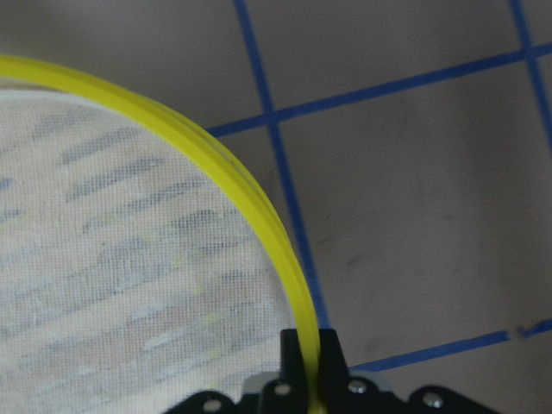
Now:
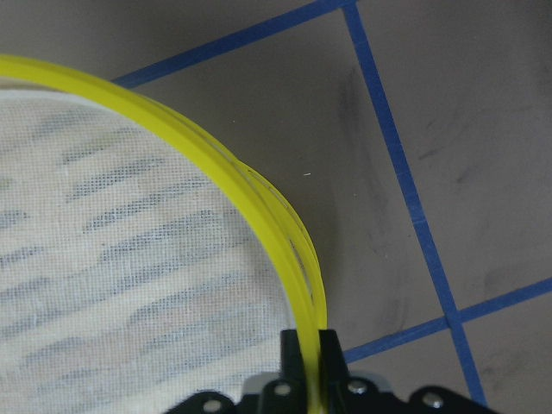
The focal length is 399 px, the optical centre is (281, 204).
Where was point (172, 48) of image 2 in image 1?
hidden
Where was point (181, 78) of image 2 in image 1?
hidden
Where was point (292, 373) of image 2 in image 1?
on the gripper
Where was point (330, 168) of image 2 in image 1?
hidden
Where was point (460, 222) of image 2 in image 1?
[347, 296]
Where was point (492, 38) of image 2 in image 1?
[381, 157]
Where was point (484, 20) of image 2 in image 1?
[376, 143]
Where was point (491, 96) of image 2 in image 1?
[378, 201]
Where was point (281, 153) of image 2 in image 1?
hidden
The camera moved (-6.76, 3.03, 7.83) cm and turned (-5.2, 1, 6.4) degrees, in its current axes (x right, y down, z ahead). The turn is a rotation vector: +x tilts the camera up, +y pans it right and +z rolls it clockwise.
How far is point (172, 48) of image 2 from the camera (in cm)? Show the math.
Same point in image 1: hidden, so can't triangulate
Depth ≈ 26.9 cm
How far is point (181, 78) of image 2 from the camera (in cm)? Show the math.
Same point in image 1: hidden, so can't triangulate
Depth ≈ 27.1 cm
